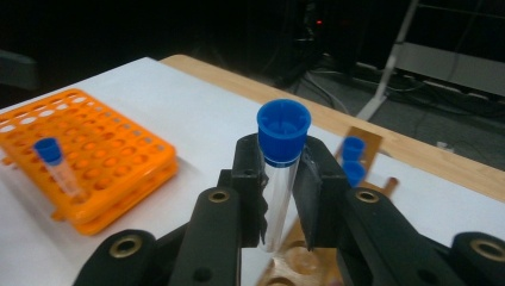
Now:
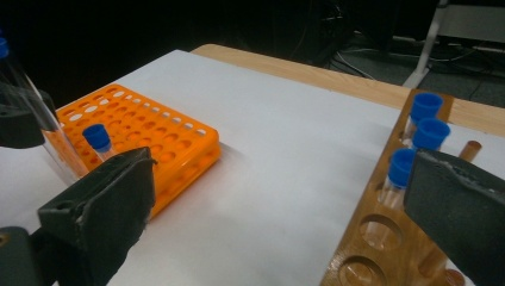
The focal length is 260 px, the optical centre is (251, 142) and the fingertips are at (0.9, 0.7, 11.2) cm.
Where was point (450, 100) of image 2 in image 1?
[378, 139]
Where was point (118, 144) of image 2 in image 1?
[72, 154]
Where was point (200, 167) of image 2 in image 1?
[156, 181]
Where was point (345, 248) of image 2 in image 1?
[269, 271]
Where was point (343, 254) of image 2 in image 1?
[266, 276]
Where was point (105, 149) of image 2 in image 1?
[57, 162]
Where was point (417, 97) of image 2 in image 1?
[346, 140]
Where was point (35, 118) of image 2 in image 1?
out of view
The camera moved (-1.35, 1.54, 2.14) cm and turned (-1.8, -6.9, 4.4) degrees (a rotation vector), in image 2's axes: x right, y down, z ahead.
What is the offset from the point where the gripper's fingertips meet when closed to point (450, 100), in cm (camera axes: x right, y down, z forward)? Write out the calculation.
In image 1: (378, 139)
Lens distortion: small, but the point shifts too little to triangulate reliably
Estimated depth ≈ 22.8 cm
Right of the camera ≈ 17.7 cm
Down from the camera ≈ -3.7 cm
Offset = (right, down, depth) - fingertips = (17.7, -3.7, 22.8) - (0.9, 0.7, 11.2) = (16.8, -4.4, 11.6) cm
Between the fingers? no
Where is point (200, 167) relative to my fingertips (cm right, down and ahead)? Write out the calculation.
In image 1: (156, 181)
Lens distortion: small, but the point shifts too little to triangulate reliably
Estimated depth ≈ 29.6 cm
Right of the camera = (x - centre x) · depth / focal length = (200 - 251) · 29.6 / 260 = -5.8 cm
Down from the camera = (y - centre y) · depth / focal length = (167 - 142) · 29.6 / 260 = 2.8 cm
Offset = (right, down, depth) - fingertips = (-5.8, 2.8, 29.6) - (0.9, 0.7, 11.2) = (-6.7, 2.1, 18.4) cm
Between the fingers? no
